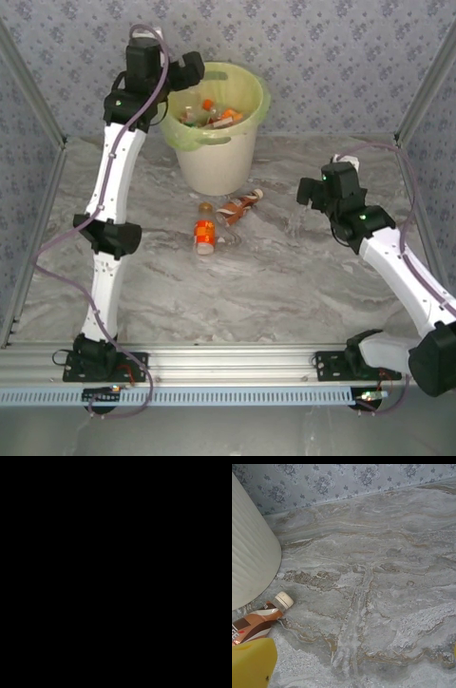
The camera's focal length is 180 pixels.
From the fingertips, how far forward (along the gripper axis) is the brown-labelled bottle at [249, 624]? -> That'd be 15.9cm.
For alignment with the brown-labelled bottle at [249, 624], is a left correction of the hand required? Write 1 for yes and 0 for no. -> 1
